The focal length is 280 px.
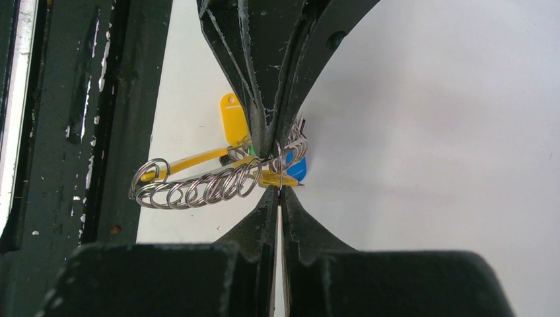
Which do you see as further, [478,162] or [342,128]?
[478,162]

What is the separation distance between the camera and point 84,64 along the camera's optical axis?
0.22 meters

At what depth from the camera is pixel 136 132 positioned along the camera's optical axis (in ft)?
0.80

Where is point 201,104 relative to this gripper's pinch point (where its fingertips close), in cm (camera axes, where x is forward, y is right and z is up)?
(10.3, -7.1, 6.5)

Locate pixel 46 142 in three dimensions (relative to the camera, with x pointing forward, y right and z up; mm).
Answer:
(218, -183, 13)

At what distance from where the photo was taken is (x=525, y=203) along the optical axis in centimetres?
39.5

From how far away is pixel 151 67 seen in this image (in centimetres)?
24.3

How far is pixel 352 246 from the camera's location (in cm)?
31.4

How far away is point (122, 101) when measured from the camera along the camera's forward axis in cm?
23.8

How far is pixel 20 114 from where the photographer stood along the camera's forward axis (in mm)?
211

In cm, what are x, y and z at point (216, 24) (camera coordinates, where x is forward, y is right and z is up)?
(12.2, -2.8, 5.8)

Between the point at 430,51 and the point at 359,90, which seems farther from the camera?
the point at 430,51

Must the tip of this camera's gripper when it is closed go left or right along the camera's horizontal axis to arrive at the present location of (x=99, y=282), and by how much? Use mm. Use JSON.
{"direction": "left", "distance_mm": 18}

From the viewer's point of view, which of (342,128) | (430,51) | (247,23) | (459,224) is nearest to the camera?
(247,23)

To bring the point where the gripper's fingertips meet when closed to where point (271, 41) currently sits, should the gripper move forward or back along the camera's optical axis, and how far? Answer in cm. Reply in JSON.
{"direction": "back", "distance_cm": 4.9}

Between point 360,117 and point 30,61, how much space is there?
0.29 m

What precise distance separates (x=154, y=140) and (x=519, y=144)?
45.2 centimetres

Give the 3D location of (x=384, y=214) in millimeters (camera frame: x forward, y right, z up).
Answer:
(323, 116, -63)

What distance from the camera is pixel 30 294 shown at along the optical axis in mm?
223

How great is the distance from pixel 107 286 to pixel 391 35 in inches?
13.44

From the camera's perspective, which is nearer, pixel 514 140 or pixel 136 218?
pixel 136 218

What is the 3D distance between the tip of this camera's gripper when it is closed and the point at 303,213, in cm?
4.7

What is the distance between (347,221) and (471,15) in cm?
28.8

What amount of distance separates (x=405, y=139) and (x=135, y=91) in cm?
28.0

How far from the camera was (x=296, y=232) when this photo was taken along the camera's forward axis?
0.283 ft

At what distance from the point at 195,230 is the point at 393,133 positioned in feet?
0.76

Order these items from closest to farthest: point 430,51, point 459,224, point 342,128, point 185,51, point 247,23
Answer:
point 247,23, point 185,51, point 342,128, point 430,51, point 459,224
